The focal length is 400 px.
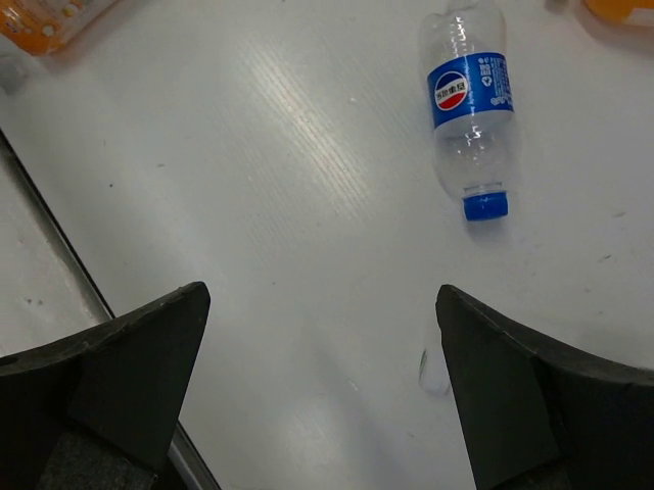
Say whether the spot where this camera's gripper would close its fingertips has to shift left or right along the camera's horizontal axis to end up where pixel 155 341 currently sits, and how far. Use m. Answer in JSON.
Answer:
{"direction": "left", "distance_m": 0.043}

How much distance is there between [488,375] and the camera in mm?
99

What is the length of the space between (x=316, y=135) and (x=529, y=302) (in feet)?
0.734

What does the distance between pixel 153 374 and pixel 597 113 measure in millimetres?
366

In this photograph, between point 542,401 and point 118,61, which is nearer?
point 542,401

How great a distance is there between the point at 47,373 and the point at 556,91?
1.230 ft

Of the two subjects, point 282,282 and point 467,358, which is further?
point 282,282

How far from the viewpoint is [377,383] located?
331 mm

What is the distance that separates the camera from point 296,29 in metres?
0.348

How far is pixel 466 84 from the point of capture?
0.899 ft

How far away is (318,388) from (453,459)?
0.405ft

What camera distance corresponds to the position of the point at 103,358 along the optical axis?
0.085 meters

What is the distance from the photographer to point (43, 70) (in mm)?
368

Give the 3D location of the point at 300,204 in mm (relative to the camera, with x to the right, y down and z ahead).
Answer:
(-30, -32, 342)

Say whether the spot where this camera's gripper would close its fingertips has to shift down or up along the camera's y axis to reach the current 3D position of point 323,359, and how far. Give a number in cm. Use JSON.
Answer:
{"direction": "down", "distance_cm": 8.0}

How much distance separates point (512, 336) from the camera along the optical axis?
9.3cm

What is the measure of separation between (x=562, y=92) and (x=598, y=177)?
0.075 metres

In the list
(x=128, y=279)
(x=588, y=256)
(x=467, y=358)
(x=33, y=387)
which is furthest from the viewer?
(x=128, y=279)

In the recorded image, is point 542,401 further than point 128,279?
No

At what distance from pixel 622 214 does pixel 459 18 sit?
7.88 inches

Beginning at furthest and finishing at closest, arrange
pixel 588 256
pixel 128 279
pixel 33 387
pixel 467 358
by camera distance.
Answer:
pixel 128 279 → pixel 588 256 → pixel 467 358 → pixel 33 387

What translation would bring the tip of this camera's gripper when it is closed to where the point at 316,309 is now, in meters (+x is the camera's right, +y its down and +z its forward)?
(-0.011, 0.038, 0.188)

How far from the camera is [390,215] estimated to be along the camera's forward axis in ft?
1.097

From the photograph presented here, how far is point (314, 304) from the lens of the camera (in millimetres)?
338

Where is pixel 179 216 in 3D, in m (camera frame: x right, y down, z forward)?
(-0.138, -0.022, 0.351)

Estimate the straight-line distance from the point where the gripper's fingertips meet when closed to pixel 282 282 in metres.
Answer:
0.196

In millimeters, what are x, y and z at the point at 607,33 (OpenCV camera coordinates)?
(221, -170, 323)
